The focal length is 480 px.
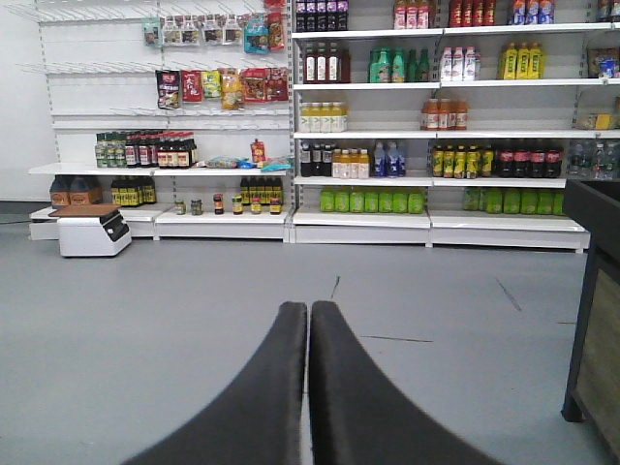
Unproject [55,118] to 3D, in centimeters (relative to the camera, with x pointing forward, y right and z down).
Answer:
(359.3, -186.3, -74.8)

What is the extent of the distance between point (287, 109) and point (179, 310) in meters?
1.710

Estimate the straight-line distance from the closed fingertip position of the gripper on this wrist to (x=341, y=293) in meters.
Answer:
2.327

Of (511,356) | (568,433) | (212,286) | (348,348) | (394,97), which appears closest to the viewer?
(348,348)

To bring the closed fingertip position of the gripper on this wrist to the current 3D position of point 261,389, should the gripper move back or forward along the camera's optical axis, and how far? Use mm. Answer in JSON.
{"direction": "back", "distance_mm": 43}

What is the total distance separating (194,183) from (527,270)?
91.32 inches

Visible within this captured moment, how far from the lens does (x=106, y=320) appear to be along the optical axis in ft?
6.909

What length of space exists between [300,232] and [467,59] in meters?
1.474

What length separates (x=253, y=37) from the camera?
3.205 m

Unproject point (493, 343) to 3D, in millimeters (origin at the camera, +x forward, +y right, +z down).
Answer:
(1941, 752, 501)

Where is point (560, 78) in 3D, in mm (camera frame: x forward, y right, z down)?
(3027, 1592, -883)

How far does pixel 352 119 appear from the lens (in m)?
3.282

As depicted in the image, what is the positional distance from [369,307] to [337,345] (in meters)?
2.218

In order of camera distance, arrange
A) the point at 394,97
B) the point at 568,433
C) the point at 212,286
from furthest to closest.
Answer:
the point at 394,97, the point at 212,286, the point at 568,433

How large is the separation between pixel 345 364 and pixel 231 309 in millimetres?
2232

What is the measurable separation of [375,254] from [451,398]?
1389 millimetres

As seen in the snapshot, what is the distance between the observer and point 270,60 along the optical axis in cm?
326.6

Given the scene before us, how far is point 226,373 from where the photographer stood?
175.8 centimetres

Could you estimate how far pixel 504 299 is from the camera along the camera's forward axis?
2.320 m

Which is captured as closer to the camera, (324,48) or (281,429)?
(281,429)

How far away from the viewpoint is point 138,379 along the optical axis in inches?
65.83

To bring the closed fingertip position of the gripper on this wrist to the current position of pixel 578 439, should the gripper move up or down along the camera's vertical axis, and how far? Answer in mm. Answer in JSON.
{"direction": "down", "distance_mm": 617}

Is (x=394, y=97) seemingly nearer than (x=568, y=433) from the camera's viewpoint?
No

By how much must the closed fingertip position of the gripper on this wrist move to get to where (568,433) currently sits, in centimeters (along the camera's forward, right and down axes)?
(132.5, 78.2, 61.2)

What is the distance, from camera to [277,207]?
327.5 centimetres

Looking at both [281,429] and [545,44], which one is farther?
[545,44]

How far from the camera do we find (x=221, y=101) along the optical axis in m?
3.365
